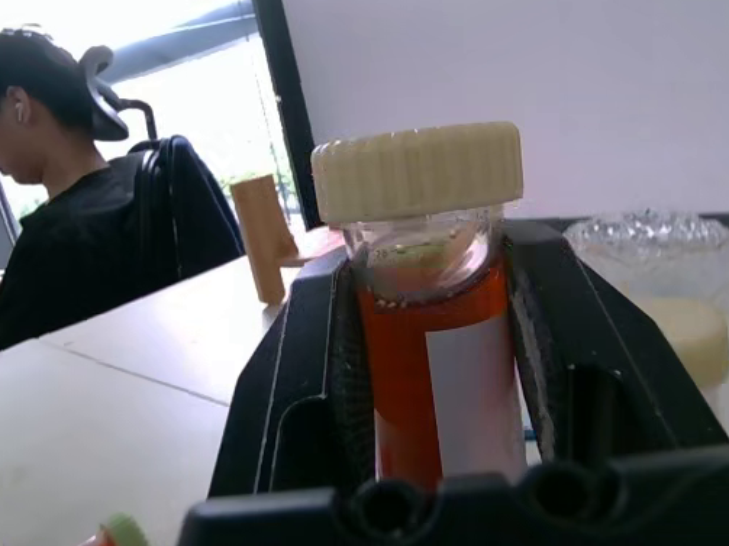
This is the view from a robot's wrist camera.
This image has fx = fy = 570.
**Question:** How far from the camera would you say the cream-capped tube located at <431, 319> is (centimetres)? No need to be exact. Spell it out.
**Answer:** nine centimetres

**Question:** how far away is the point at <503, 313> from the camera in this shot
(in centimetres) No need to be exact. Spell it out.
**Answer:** nine centimetres

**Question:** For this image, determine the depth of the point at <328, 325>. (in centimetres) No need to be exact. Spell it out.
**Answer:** eight centimetres

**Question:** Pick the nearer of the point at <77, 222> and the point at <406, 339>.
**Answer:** the point at <406, 339>

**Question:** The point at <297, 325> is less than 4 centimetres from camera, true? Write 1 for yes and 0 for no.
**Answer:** 0

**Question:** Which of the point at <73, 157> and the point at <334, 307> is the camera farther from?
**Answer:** the point at <73, 157>

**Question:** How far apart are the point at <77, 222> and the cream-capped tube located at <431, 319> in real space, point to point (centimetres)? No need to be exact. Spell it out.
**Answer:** one hundred four centimetres

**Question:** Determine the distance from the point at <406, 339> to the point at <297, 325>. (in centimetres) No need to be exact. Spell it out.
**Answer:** two centimetres

